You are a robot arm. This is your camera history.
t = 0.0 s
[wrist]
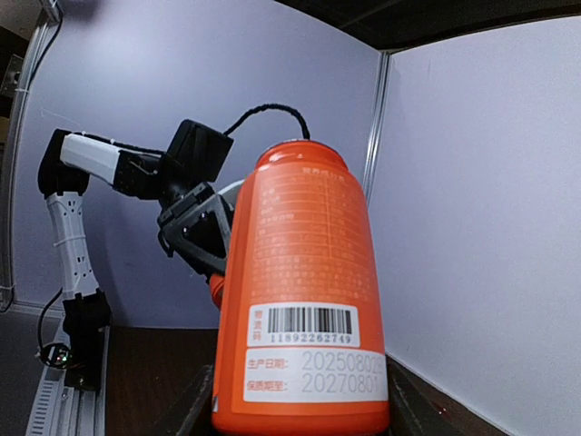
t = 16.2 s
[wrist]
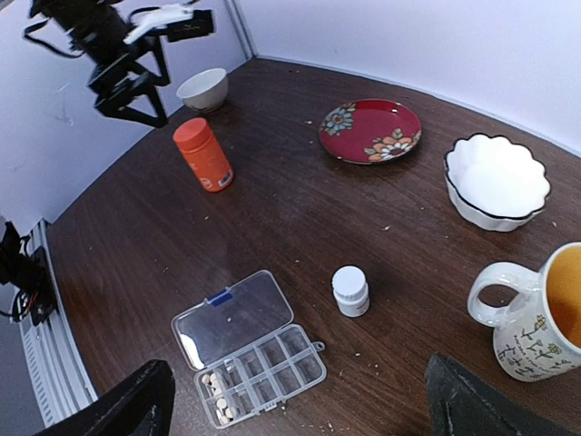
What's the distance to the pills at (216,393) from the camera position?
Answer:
27.8 cm
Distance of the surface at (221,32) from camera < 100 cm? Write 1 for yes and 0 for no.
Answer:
1
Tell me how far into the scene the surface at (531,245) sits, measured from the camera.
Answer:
28.8 cm
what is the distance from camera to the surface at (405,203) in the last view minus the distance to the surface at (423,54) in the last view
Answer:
-10.1 cm
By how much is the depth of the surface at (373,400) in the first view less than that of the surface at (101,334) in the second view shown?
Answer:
29.3 cm
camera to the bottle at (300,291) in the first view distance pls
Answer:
7.4 cm
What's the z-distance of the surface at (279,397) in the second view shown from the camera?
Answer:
25.7 cm
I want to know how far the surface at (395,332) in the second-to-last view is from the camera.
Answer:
81.3 cm
